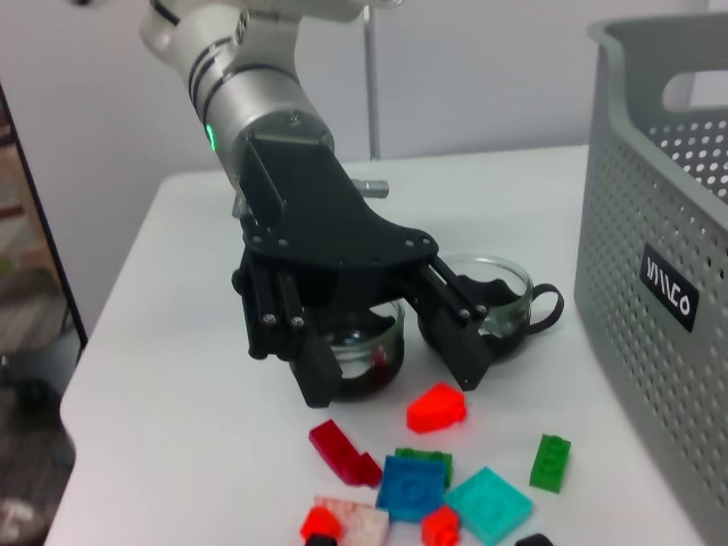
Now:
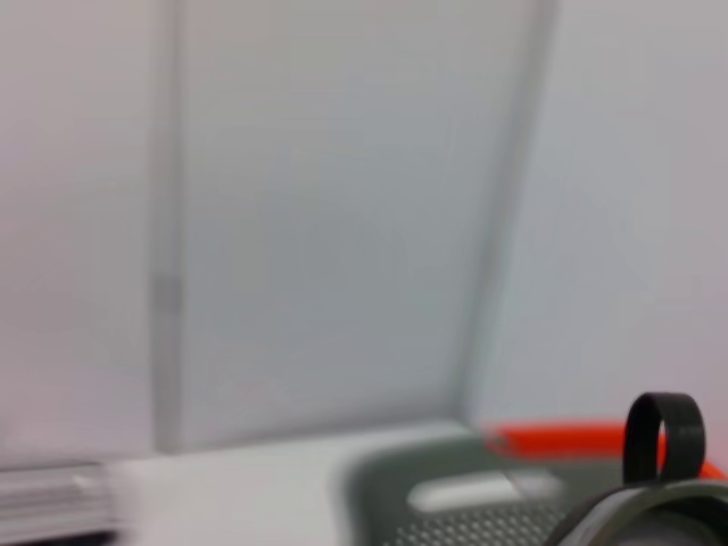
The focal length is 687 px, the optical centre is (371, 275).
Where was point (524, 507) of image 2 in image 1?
out of view
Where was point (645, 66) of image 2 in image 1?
out of view
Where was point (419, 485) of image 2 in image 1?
[680, 73]
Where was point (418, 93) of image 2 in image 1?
out of view
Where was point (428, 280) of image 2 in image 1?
out of view
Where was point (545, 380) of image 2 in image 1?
out of view
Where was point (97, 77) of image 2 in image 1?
out of view
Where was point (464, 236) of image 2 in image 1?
out of view
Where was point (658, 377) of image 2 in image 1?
out of view
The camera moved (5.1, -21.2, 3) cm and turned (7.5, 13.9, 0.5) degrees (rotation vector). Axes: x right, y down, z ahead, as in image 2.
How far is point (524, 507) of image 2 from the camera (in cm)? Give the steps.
Same point in image 1: out of view, so can't triangulate
Estimated depth ≈ 50.8 cm
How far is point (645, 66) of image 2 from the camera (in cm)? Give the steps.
Same point in image 1: out of view, so can't triangulate
Estimated depth ≈ 51.0 cm
